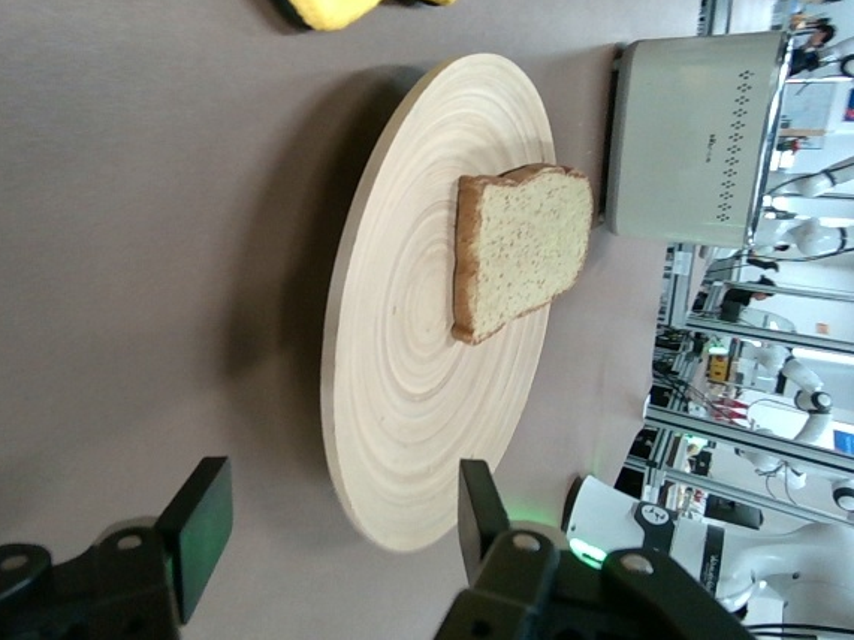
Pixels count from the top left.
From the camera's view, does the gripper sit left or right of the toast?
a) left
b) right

a)

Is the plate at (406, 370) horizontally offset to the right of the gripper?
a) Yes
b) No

a)

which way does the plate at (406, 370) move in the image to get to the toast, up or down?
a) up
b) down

a)

